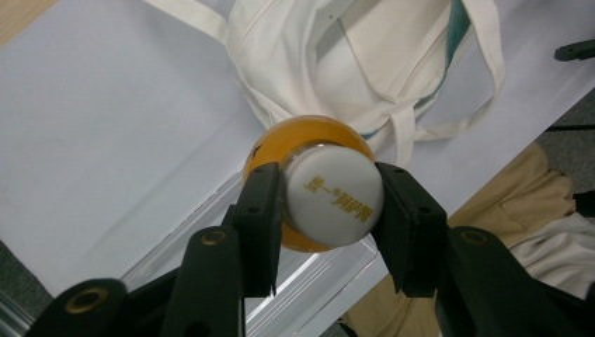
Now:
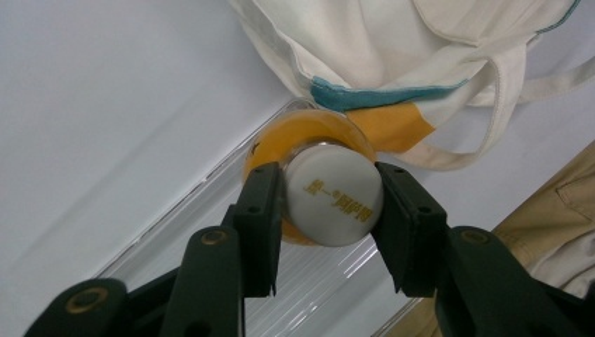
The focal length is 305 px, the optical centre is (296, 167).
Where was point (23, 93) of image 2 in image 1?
[99, 137]
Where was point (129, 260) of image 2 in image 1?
[163, 252]
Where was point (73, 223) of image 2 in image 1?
[126, 225]
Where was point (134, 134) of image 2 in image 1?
[169, 163]
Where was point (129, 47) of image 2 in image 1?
[168, 105]
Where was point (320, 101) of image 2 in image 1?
hidden
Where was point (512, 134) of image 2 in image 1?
[442, 160]
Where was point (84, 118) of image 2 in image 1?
[137, 153]
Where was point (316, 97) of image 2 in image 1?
hidden
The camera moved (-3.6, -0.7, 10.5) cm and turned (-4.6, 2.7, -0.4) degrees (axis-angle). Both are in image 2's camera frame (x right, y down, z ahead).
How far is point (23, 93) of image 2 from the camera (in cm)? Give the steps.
In image 1: (99, 137)
Lens distortion: small
With the camera's turn undone = (99, 137) rotated by (4.6, -2.7, 0.4) degrees = (76, 109)
Disparity in x = 76 - 23 = 53 px
Pixels from centre = 76 - 296 = -220 px
Depth = (focal length · move right - pixels from centre · move ahead) / disparity = (305 · (-3.6) - (-220) · 10.5) / 53 = (-1098 - (-2310)) / 53 = 1212 / 53 = 22.9 cm
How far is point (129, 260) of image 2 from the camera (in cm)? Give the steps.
In image 1: (163, 252)
Lens distortion: small
With the camera's turn undone = (163, 252) rotated by (4.6, -2.7, 0.4) degrees = (148, 227)
Disparity in y = 227 - 260 = -33 px
Pixels from centre = 227 - 167 = 60 px
Depth = (focal length · move down - pixels from centre · move ahead) / disparity = (305 · (-0.7) - 60 · 10.5) / (-33) = (-213.5 - 630) / (-33) = -843.5 / (-33) = 25.6 cm
